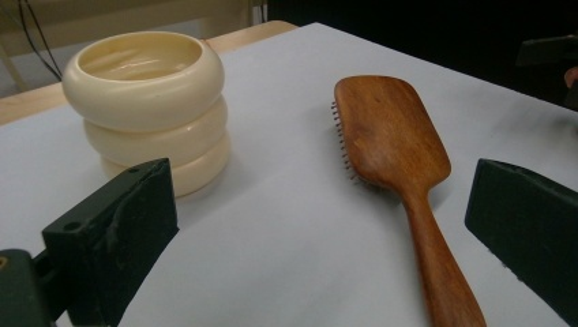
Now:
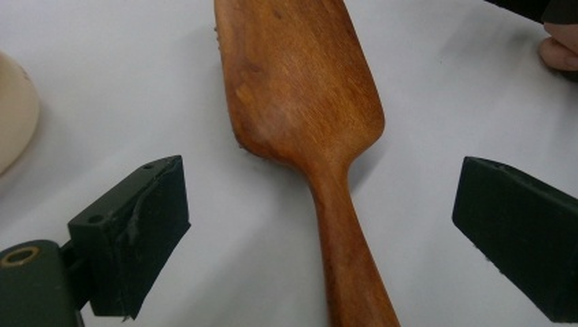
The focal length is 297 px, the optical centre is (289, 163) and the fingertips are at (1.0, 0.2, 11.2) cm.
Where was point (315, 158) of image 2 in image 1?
[406, 182]
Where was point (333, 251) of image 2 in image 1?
[421, 238]
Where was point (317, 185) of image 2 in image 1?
[408, 199]
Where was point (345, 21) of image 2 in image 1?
[419, 104]
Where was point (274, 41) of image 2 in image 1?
[376, 115]
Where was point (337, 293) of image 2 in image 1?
[426, 263]
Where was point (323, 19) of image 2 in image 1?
[406, 103]
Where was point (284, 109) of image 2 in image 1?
[385, 153]
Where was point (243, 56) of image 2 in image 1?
[357, 122]
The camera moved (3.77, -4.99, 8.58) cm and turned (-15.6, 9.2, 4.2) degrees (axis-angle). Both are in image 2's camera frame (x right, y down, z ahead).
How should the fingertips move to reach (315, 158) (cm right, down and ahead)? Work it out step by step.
In image 1: (406, 182)
Lens distortion: small
With the camera's turn undone = (406, 182) rotated by (15.6, -9.2, -4.2) degrees = (354, 94)
Parallax in y = 94 - 158 = -64 px
Pixels from centre = 94 - 163 = -69 px
Depth = (focal length * move down - pixels from centre * move ahead) / parallax = (297 * (-4.99) - (-69) * 8.58) / (-64) = (-1482.03 - (-592.02)) / (-64) = -890.01 / (-64) = 13.9 cm
Right of the camera = (x - centre x) * depth / focal length = (315 - 289) * 13.9 / 297 = 1.2 cm
Down from the camera = (y - centre y) * depth / focal length = (158 - 163) * 13.9 / 297 = -0.2 cm
From the fingertips = (right, down, depth) - fingertips = (1.2, -0.2, 13.9) - (1.0, 0.2, 11.2) = (0.2, -0.4, 2.7) cm
Is that point where the fingertips would close? no
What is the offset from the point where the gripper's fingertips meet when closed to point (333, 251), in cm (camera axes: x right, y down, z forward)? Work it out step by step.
In image 1: (421, 238)
Lens distortion: small
With the camera's turn undone = (421, 238) rotated by (15.6, -9.2, -4.2) degrees = (366, 146)
Parallax in y = 146 - 251 = -105 px
Pixels from centre = 146 - 163 = -17 px
Depth = (focal length * move down - pixels from centre * move ahead) / parallax = (297 * (-4.99) - (-17) * 8.58) / (-105) = (-1482.03 - (-145.86)) / (-105) = -1336.17 / (-105) = 12.7 cm
Right of the camera = (x - centre x) * depth / focal length = (333 - 289) * 12.7 / 297 = 1.9 cm
Down from the camera = (y - centre y) * depth / focal length = (251 - 163) * 12.7 / 297 = 3.8 cm
From the fingertips = (right, down, depth) - fingertips = (1.9, 3.8, 12.7) - (1.0, 0.2, 11.2) = (0.9, 3.6, 1.5) cm
Is that point where the fingertips would close? no
